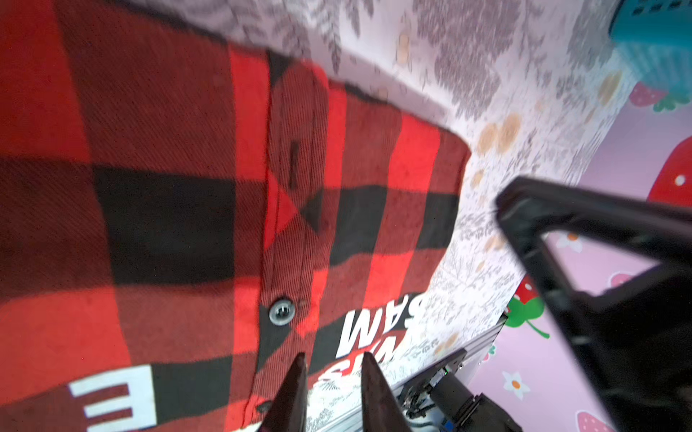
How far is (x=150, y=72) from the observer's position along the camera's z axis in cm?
7.0

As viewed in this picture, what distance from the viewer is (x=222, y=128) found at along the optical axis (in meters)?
0.083

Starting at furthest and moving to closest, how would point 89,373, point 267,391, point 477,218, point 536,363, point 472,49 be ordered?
1. point 536,363
2. point 477,218
3. point 472,49
4. point 267,391
5. point 89,373

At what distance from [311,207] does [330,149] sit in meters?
0.025

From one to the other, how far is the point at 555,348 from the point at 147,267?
76.0 cm

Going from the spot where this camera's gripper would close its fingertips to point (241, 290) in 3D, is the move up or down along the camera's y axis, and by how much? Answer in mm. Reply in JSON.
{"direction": "up", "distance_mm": 22}

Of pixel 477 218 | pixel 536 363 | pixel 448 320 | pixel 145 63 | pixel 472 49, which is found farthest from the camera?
pixel 536 363

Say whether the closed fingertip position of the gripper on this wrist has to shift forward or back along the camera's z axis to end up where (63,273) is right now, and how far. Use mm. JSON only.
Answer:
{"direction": "back", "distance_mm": 19}

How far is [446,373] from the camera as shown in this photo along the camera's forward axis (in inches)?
17.81

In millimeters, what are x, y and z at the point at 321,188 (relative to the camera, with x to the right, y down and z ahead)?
(-8, -14, 110)

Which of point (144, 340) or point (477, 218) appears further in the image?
point (477, 218)

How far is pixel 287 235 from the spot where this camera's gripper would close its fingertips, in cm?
5.2

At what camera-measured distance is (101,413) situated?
0.329 feet

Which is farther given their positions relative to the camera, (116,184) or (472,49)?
(472,49)

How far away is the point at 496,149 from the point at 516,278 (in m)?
0.386

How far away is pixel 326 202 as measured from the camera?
0.115 m

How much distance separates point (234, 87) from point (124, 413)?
0.448 feet

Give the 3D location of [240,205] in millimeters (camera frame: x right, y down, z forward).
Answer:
(-38, -6, 95)

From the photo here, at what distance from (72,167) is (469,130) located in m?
0.248

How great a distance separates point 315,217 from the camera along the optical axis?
113mm

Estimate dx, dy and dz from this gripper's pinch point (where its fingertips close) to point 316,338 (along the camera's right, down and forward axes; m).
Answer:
(-0.013, 0.016, 0.054)

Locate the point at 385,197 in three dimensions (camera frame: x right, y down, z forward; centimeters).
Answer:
(2.7, -1.3, 13.9)

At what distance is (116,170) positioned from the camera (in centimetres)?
7.3

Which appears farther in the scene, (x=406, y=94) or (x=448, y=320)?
(x=448, y=320)

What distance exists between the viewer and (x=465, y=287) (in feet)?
1.225

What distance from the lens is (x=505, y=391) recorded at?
0.626 m

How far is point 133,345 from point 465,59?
0.811ft
